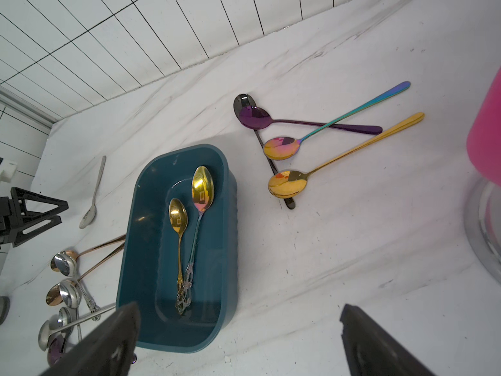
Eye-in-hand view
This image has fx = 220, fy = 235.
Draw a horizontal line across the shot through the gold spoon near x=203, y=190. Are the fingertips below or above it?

In the shot, the fingertips are below the gold spoon near x=203, y=190.

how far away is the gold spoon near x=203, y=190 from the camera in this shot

It's about 33.4cm away.

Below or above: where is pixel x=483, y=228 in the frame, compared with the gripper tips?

In the frame, pixel x=483, y=228 is above the gripper tips.

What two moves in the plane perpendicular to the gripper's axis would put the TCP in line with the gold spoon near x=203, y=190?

The gripper should go 5.7cm left and 5.7cm down.

